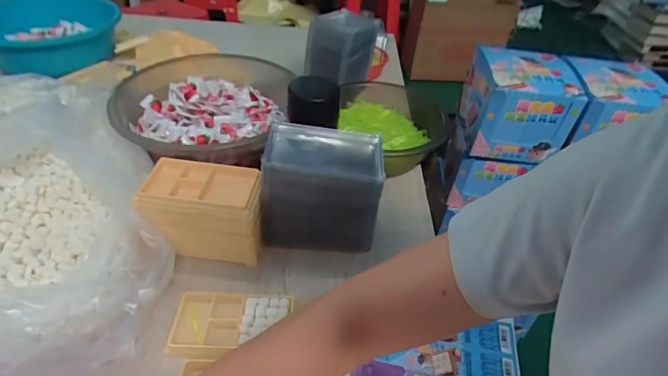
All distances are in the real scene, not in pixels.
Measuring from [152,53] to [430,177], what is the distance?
73.2 centimetres

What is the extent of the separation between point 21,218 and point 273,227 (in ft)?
1.067

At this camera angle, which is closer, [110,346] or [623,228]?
[623,228]

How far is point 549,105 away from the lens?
0.690 metres

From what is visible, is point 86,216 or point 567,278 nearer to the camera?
point 567,278

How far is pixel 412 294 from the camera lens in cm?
30.9

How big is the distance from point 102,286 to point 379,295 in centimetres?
30.3

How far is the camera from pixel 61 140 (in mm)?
541

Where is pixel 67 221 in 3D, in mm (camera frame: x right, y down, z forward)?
(-348, 44, 552)

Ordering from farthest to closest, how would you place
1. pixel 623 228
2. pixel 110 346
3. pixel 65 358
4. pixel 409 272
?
pixel 110 346 > pixel 65 358 > pixel 409 272 > pixel 623 228

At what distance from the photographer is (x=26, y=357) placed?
330 mm

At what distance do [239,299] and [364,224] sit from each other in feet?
0.577

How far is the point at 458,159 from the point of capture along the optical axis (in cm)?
79.3

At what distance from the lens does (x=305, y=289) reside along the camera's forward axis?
1.680 ft

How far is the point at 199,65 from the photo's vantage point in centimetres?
82.6

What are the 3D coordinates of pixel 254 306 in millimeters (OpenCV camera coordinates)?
(-90, 135, 482)

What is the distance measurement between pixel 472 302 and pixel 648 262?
0.103m

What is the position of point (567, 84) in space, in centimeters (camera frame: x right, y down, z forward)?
(38.7, -17.1, 70.2)

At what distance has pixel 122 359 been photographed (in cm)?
42.8

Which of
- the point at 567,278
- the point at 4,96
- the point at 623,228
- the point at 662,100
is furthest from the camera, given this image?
the point at 662,100

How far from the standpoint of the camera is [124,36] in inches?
42.35

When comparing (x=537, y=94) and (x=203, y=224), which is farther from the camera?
(x=537, y=94)

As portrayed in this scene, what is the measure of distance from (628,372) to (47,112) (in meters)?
0.621
